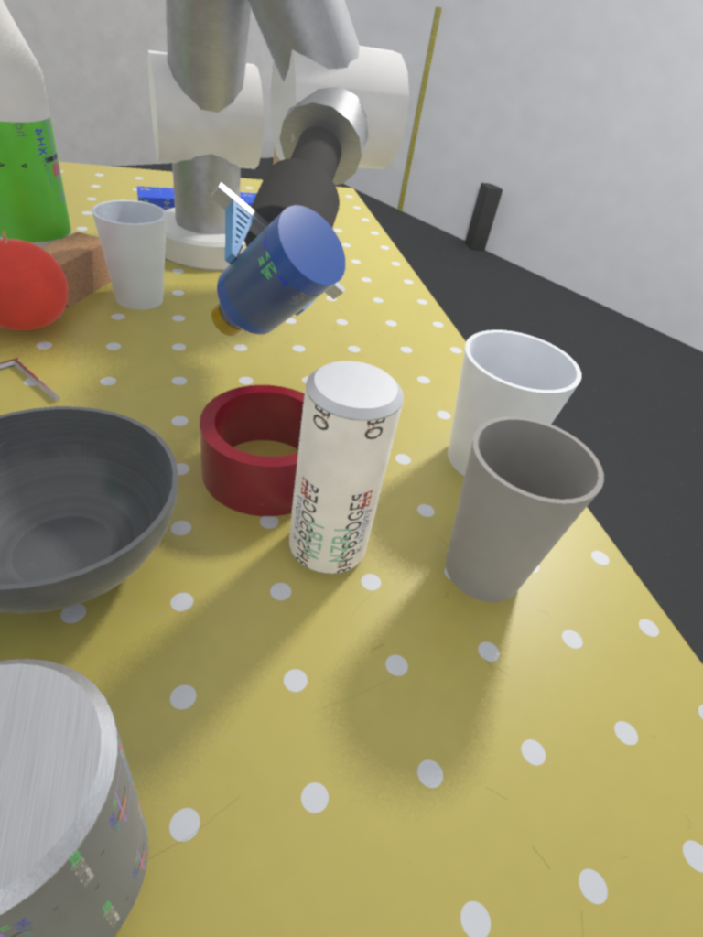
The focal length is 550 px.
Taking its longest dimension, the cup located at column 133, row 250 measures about 10.7 centimeters.
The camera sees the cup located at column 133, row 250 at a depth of 54.1 centimeters.
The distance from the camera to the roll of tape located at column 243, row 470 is 36.8 centimeters.
